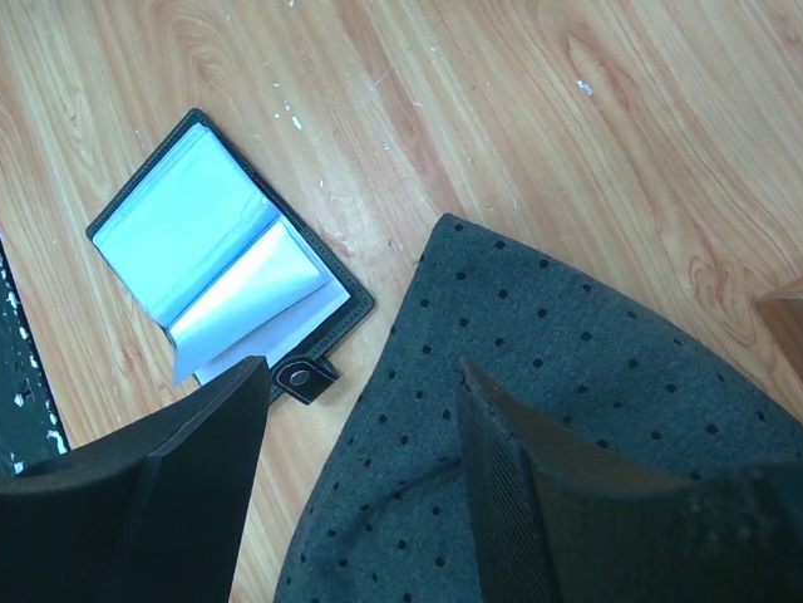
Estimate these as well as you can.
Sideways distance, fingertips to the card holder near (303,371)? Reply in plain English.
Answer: It comes to 2.9 cm to the left.
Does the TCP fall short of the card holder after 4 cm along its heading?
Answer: yep
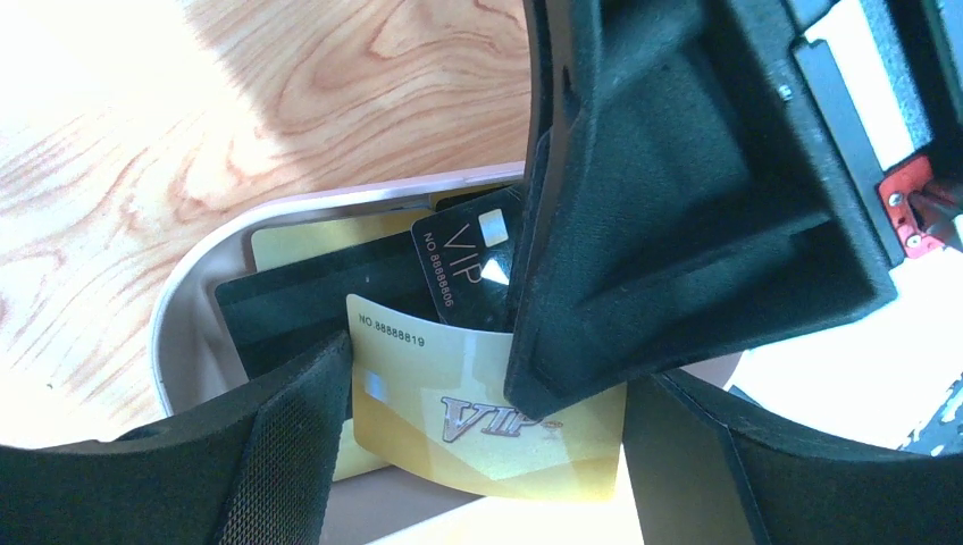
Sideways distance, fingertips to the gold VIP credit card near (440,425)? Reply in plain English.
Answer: It comes to 1.2 cm to the left.
